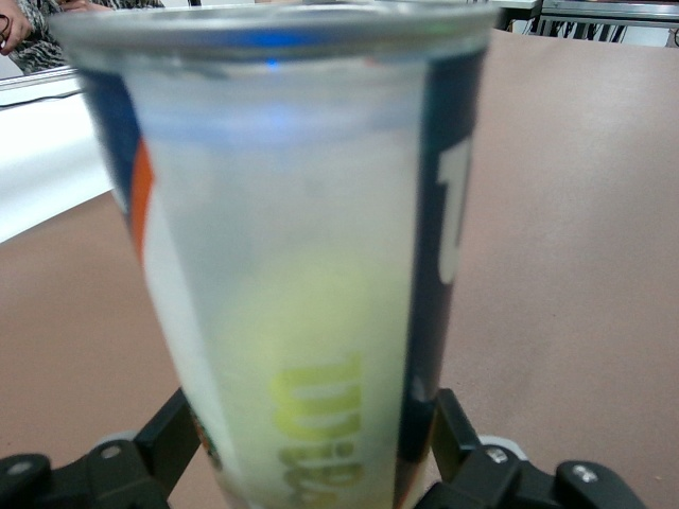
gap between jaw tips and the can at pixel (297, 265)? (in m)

Looks like 0.105 metres.

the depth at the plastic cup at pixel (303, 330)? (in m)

Approximately 0.086 metres.

